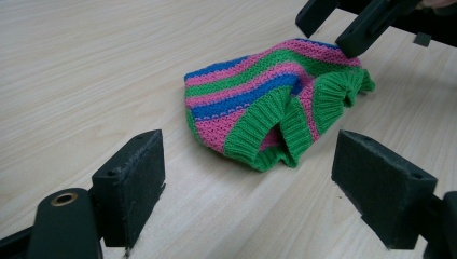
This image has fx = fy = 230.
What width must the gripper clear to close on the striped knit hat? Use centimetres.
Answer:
9.5 cm
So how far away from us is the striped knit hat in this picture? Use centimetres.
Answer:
16.9 cm
